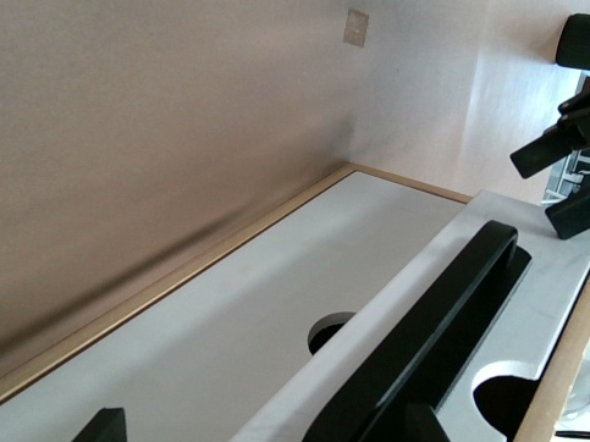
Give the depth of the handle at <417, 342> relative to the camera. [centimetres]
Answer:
18.7 centimetres
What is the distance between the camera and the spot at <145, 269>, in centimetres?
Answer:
26.8 centimetres
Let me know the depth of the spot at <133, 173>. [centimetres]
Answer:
24.1 centimetres
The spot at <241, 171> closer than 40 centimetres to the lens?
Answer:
yes
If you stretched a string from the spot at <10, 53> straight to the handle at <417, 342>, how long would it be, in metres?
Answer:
0.193 metres
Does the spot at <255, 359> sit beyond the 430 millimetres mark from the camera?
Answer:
no
